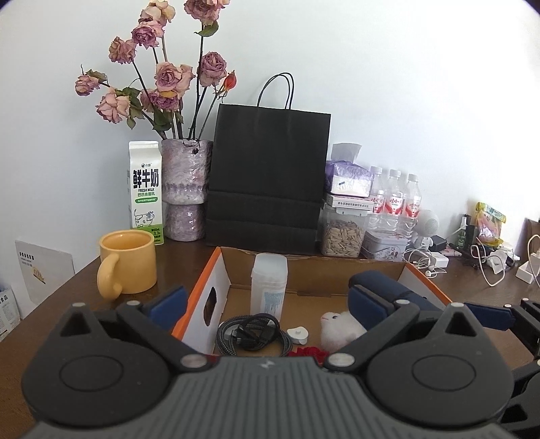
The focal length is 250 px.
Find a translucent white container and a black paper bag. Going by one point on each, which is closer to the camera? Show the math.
Translucent white container: at (269, 287), depth ≈ 29.8 cm
Black paper bag: at (268, 176), depth ≈ 54.9 cm
Depths: 29.8 < 54.9
Closer: translucent white container
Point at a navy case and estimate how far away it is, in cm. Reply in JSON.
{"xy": [387, 287], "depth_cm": 27.0}
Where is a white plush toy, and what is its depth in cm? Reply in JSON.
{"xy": [341, 324], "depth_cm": 26.4}
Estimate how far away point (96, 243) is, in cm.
70.2
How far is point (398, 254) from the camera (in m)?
0.578
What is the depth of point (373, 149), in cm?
63.6
